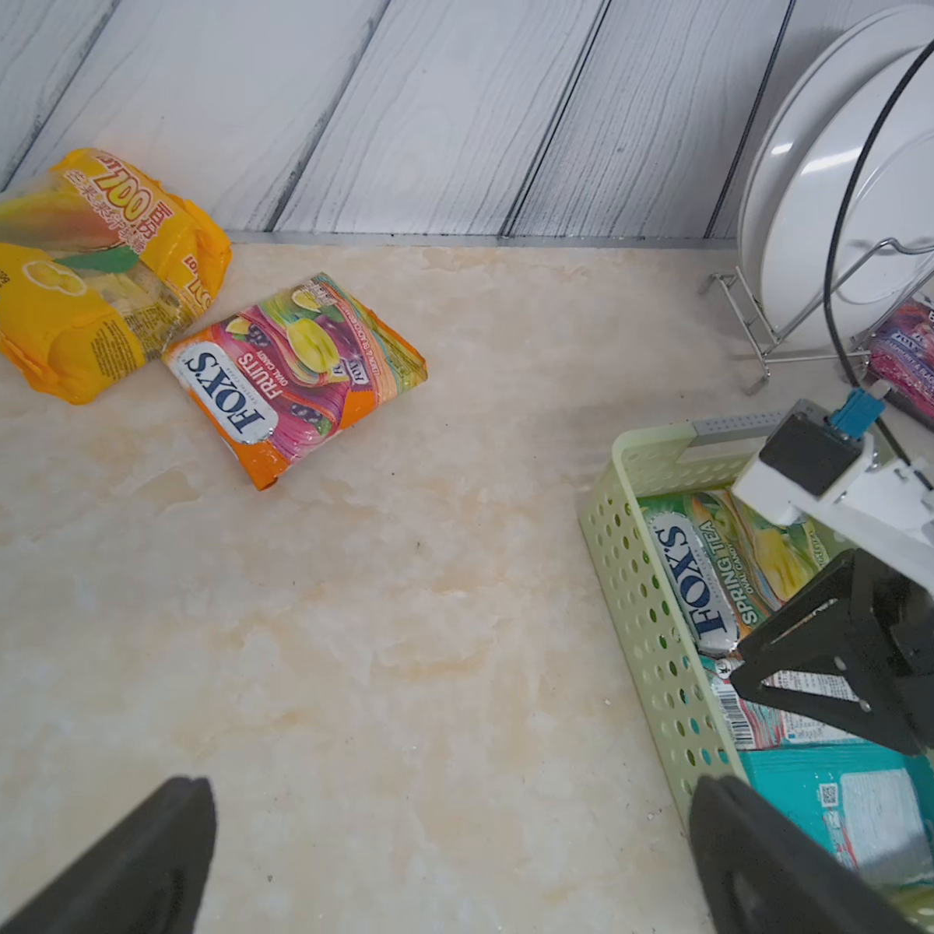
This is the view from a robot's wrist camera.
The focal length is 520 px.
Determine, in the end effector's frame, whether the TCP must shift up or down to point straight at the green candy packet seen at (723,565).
down

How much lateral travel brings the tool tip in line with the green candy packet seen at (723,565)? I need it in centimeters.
19.8cm right

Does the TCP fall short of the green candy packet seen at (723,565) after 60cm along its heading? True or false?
false

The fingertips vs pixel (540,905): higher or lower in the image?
higher

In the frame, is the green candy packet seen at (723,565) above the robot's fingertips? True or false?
true

